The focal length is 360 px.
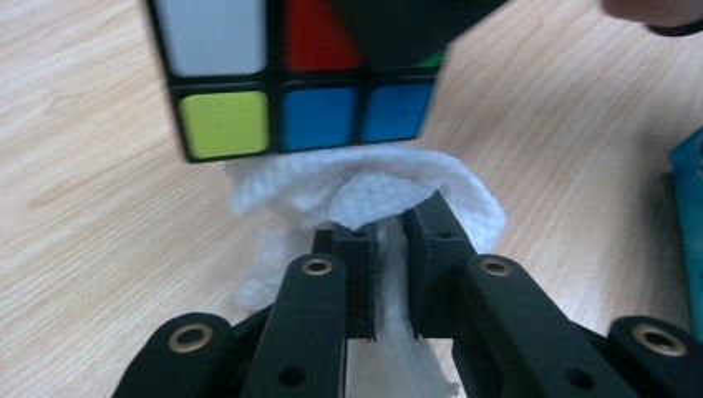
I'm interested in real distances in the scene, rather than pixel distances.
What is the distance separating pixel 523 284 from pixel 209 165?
0.487 ft

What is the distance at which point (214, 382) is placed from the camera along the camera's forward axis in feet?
0.164

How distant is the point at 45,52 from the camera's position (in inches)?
8.58

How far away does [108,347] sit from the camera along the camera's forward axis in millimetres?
124

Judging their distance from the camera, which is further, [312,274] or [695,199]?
[695,199]

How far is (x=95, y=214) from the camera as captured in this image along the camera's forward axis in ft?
0.504

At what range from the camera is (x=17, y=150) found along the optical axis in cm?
17.3

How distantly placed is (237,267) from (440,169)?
0.091 m

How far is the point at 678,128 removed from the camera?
0.196 metres

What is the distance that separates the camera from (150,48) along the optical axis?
223 millimetres

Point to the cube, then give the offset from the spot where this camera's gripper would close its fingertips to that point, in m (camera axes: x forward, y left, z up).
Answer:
(282,116), offset (-0.041, 0.023, 0.024)

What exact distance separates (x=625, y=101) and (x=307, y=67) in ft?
0.729

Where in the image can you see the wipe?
[373,181]

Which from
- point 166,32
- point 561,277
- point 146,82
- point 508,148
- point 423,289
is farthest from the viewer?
point 146,82

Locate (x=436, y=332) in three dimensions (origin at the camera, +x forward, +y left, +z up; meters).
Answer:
(0.074, -0.017, -0.027)

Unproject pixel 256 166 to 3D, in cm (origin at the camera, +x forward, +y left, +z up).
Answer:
(9.7, 2.6, 0.9)

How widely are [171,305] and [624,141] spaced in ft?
0.753

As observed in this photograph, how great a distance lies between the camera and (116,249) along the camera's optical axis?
14.5 centimetres

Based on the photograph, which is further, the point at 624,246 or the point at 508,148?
the point at 508,148
